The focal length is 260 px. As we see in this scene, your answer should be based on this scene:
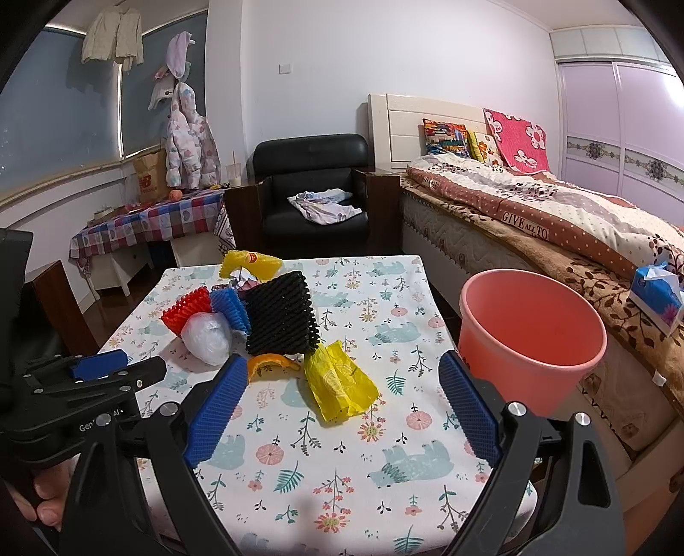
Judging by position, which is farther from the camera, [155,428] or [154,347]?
[154,347]

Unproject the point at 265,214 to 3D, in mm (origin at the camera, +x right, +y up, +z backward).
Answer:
(-411, 352, -1314)

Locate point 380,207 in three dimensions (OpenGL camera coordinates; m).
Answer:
(0.193, 0.385, -1.323)

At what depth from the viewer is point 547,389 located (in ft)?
0.639

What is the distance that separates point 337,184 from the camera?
1.647 metres

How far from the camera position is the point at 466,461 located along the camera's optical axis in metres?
0.158

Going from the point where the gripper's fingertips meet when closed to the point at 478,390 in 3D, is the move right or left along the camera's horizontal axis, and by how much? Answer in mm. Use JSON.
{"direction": "right", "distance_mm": 46}

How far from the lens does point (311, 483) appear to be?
0.156 metres

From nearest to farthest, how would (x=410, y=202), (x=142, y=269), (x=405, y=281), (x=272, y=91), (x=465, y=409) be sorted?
(x=465, y=409) → (x=405, y=281) → (x=410, y=202) → (x=272, y=91) → (x=142, y=269)

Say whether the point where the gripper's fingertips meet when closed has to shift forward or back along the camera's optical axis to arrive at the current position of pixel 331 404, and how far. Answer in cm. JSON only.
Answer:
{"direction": "forward", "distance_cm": 8.0}

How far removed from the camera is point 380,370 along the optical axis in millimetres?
263

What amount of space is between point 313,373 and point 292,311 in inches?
2.52

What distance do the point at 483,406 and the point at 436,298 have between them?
1.189 m

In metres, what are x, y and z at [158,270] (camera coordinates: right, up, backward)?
(-1.445, 0.093, -1.696)

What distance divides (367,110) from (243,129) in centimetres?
92.6

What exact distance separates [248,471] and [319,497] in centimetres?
6.1

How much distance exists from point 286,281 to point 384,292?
0.185m

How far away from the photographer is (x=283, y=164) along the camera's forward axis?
1.618m

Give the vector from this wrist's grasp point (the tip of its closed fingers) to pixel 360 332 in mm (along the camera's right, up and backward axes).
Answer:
(19, -25, -191)

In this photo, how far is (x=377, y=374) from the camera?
258mm

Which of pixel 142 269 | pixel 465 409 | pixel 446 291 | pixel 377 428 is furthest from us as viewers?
pixel 142 269

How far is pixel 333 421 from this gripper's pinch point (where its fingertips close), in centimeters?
11.9

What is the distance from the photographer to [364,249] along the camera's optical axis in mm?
1415

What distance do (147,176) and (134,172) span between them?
177 millimetres

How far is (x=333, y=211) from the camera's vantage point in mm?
1308

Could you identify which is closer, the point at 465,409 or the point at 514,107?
the point at 465,409

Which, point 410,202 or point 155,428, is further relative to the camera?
point 410,202
